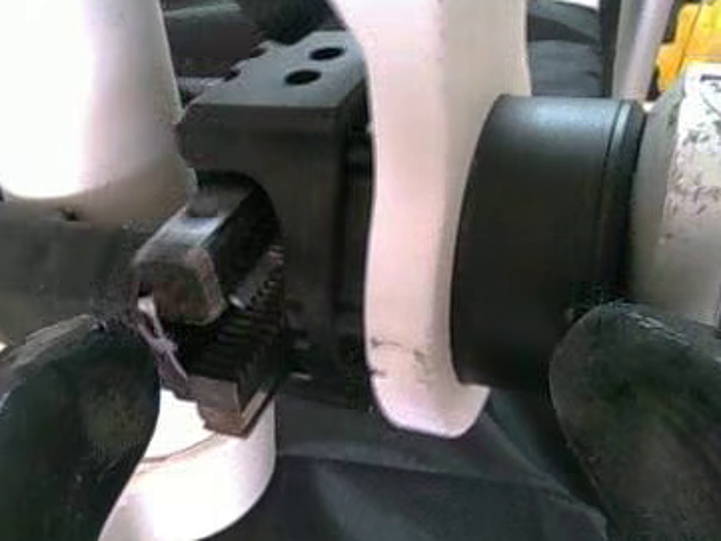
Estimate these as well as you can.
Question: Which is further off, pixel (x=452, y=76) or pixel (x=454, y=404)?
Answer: Pixel (x=454, y=404)

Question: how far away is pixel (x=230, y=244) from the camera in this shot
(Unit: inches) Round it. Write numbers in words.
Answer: Four inches

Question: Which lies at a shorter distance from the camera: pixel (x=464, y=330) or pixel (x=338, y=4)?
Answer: Pixel (x=338, y=4)

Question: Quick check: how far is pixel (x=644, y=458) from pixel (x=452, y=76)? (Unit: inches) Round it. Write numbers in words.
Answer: Two inches

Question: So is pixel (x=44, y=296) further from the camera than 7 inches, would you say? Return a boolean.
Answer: False

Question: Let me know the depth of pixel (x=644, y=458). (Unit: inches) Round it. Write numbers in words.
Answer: Three inches

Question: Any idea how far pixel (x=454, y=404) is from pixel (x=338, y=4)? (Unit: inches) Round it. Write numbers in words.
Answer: Two inches

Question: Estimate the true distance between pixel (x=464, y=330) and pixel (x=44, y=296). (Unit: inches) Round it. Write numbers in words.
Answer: Three inches

